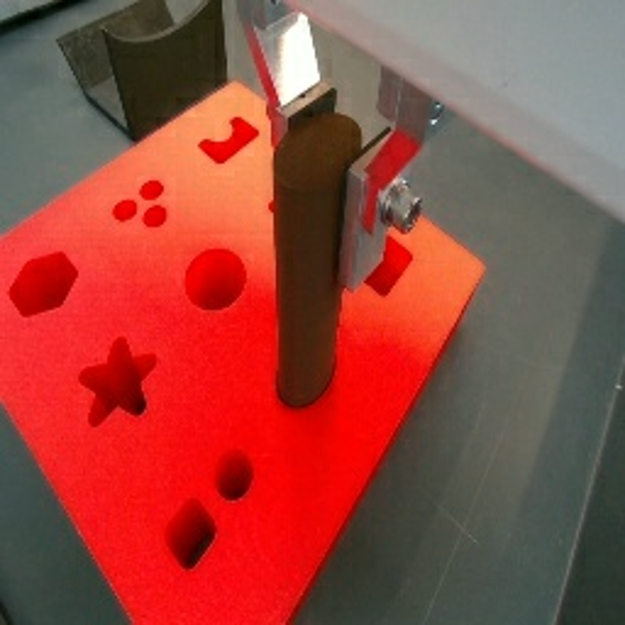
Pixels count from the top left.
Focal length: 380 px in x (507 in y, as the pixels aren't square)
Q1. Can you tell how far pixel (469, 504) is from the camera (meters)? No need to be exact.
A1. Close to 0.22 meters.

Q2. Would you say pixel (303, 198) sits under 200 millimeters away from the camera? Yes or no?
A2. Yes.

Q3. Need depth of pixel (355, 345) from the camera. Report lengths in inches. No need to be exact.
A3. About 8 inches from the camera.

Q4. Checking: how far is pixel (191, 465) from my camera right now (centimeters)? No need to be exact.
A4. It's 17 centimeters away.

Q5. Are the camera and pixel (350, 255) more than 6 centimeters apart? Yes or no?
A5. Yes.

